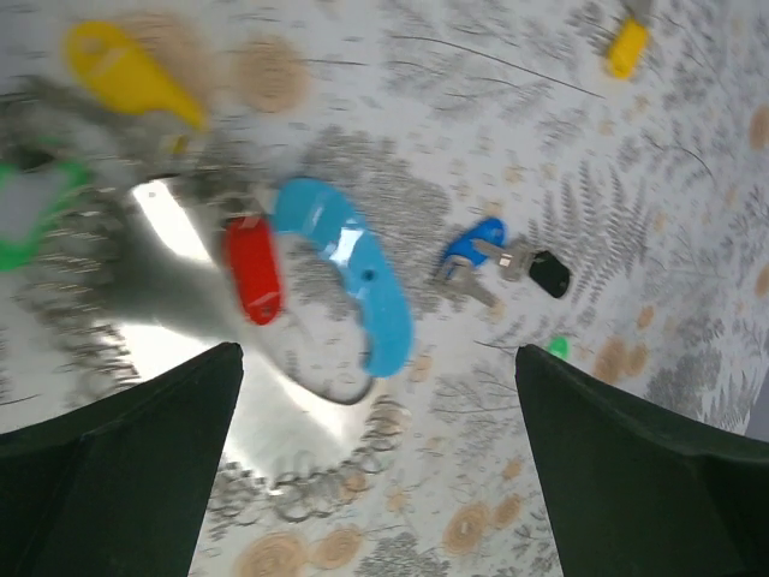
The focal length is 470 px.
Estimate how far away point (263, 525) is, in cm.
23.6
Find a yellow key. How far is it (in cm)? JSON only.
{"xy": [111, 63], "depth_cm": 15.6}
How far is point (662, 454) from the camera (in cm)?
7.2
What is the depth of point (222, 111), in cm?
17.9
